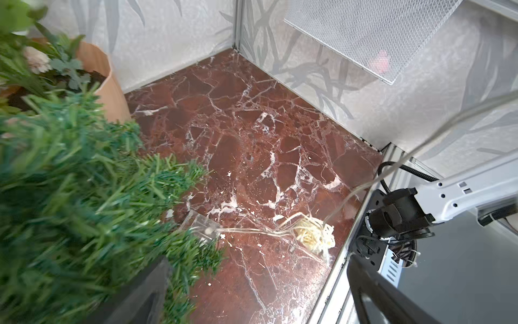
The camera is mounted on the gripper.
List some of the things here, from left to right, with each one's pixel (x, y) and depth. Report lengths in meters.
1. orange plant pot: [115, 107], 0.346 m
2. clear plastic piece: [200, 226], 0.378 m
3. cream string bundle: [315, 234], 0.425 m
4. pink object: [380, 64], 0.446 m

